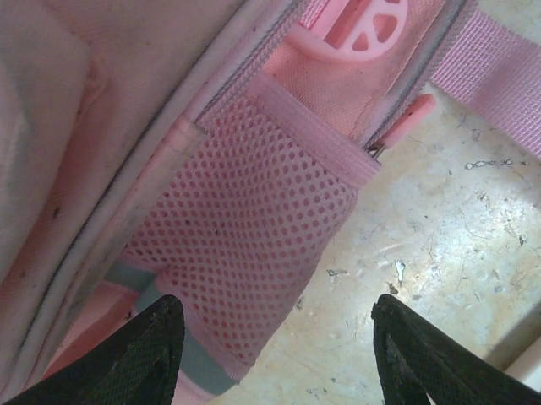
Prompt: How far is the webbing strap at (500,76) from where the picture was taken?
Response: 4.5 inches.

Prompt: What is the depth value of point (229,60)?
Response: 3.5 inches.

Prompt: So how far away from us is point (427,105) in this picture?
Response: 4.3 inches.

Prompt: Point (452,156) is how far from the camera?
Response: 4.8 inches.

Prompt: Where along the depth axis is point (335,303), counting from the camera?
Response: 5.5 inches.

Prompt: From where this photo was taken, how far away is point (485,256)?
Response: 5.0 inches.

